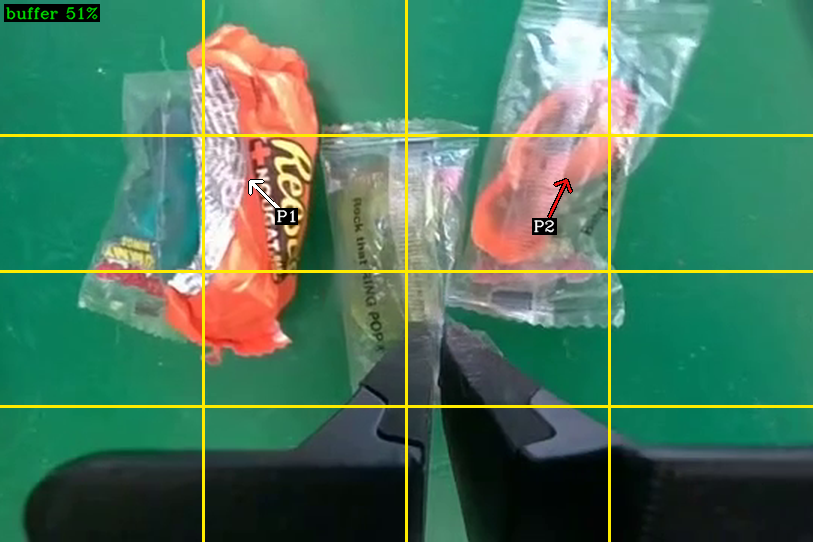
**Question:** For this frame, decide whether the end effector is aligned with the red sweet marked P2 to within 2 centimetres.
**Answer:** No.

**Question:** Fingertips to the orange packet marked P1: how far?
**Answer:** 5.9 centimetres.

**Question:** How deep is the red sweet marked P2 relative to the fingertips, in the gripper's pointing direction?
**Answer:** 1.1 centimetres.

